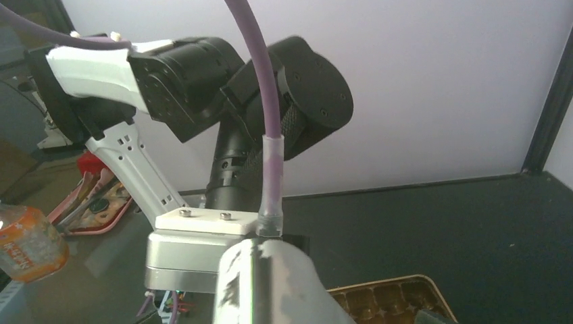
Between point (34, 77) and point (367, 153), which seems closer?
point (34, 77)

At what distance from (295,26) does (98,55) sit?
0.400 m

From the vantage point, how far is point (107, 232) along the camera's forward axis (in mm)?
715

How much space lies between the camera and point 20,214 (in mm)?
565

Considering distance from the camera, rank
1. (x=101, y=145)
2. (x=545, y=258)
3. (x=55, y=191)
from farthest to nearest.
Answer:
(x=55, y=191)
(x=545, y=258)
(x=101, y=145)

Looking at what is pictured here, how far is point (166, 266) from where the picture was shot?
0.124 meters

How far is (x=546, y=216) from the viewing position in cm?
57.4

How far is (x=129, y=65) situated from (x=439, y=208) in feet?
2.093

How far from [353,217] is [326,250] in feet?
0.371

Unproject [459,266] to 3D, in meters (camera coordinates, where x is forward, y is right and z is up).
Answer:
(0.510, 0.311, -0.183)

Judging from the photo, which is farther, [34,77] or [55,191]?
[55,191]

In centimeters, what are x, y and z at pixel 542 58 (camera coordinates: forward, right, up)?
(60.0, 53.7, 21.7)

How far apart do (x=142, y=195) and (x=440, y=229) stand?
553 mm

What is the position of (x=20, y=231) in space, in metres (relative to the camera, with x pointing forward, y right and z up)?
(0.555, -0.503, -0.131)

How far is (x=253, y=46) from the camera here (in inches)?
4.48

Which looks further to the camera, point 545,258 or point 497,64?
point 497,64

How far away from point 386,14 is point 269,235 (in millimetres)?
572

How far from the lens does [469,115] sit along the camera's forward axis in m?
0.671

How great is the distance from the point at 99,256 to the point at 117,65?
22.01 inches

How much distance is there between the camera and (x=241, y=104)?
0.203 m

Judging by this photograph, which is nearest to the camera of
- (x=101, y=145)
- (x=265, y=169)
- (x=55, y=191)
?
(x=265, y=169)

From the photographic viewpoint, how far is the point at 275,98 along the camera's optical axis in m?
0.128

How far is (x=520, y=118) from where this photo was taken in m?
0.672
